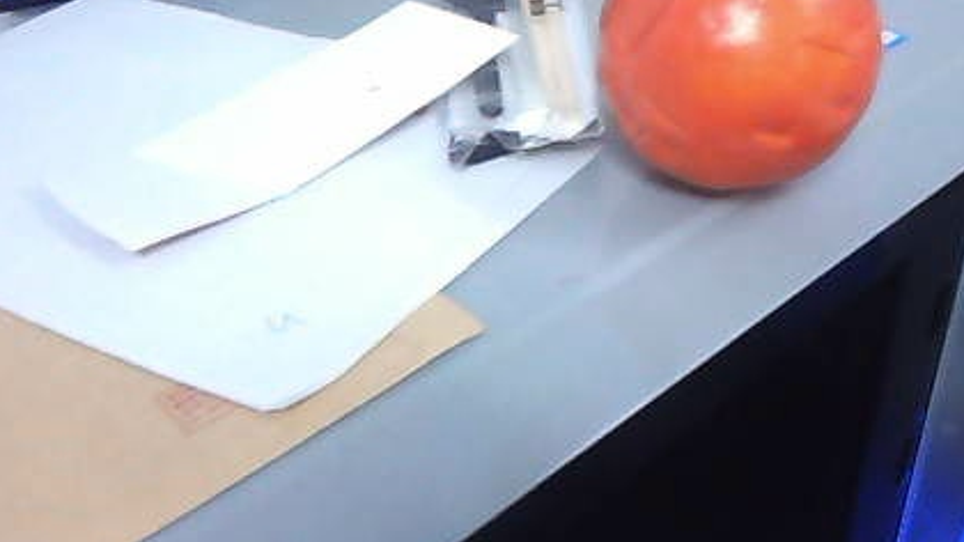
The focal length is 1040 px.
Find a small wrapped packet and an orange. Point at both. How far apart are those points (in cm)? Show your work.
Small wrapped packet: pixel (515, 19), depth ≈ 36.2 cm
Orange: pixel (740, 44), depth ≈ 25.2 cm
Difference in the image plane ≈ 7.2 cm
Depth difference = 36.2 - 25.2 = 11.0 cm
Total distance = √(difference in the image plane² + depth difference²) = √(7.2² + 11.0²) = 13.1 cm
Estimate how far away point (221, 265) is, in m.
0.27
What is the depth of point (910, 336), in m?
0.37
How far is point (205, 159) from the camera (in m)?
0.30
